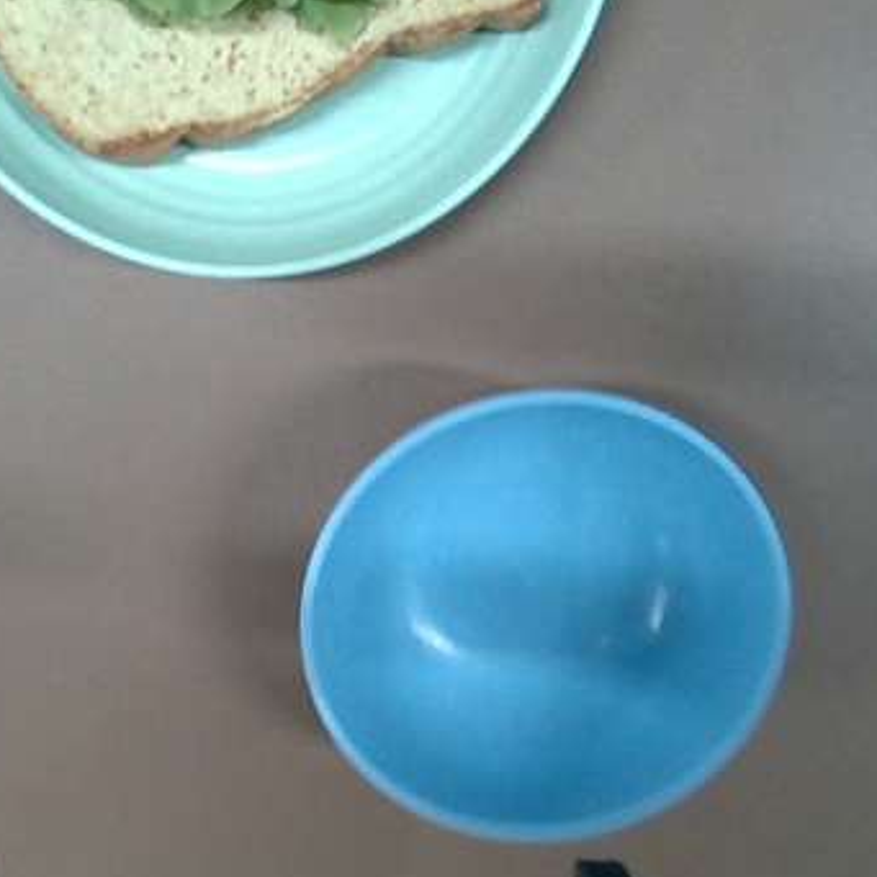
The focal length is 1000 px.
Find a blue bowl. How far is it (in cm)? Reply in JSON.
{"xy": [549, 600], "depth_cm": 32.8}
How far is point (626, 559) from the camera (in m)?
0.319
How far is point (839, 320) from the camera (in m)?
0.303
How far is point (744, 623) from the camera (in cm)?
28.8
